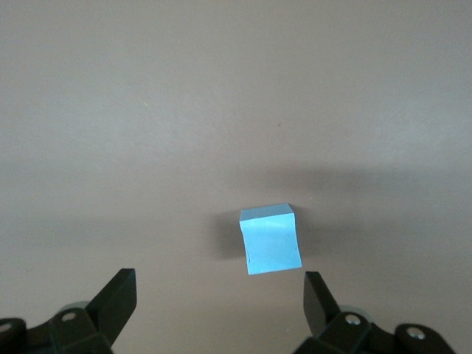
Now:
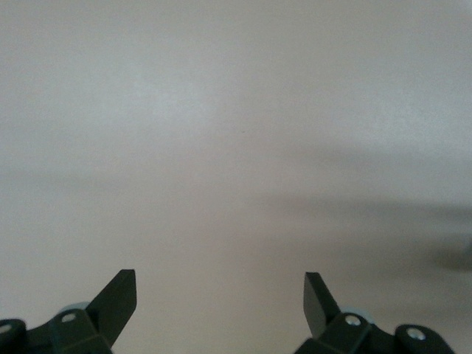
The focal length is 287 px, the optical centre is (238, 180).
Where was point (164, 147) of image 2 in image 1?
[165, 150]
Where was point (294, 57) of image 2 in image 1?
[351, 11]
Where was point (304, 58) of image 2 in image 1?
[366, 11]
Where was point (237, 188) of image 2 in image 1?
[276, 206]
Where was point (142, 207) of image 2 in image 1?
[134, 243]
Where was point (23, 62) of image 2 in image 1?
out of view
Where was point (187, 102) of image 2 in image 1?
[197, 82]
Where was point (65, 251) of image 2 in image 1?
hidden
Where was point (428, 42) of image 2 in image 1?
out of view
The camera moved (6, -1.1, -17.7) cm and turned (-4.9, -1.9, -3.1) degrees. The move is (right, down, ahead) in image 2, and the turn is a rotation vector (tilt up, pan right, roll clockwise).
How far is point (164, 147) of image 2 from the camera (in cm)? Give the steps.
In image 1: (165, 150)
Lens distortion: small
Without the rotation = (165, 150) rotated by (4.9, 1.9, 3.1) degrees = (177, 122)
Disparity in y = 122 - 147 = -25 px
Pixels from centre = 122 - 180 = -58 px
Depth = (focal length * move down - pixels from centre * move ahead) / disparity = (287 * (-1.1) - (-58) * (-17.7)) / (-25) = (-315.7 - 1026.6) / (-25) = -1342.3 / (-25) = 53.7 cm
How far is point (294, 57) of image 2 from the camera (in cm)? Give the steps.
In image 1: (351, 11)
Lens distortion: small
Without the rotation = (351, 11) rotated by (4.9, 1.9, 3.1) degrees = (379, -20)
Disparity in x = 379 - 294 = 85 px
Pixels from centre = 379 - 238 = 141 px
Depth = (focal length * move right - pixels from centre * move ahead) / disparity = (287 * 6 - 141 * (-17.7)) / 85 = (1722 - (-2495.7)) / 85 = 4217.7 / 85 = 49.6 cm
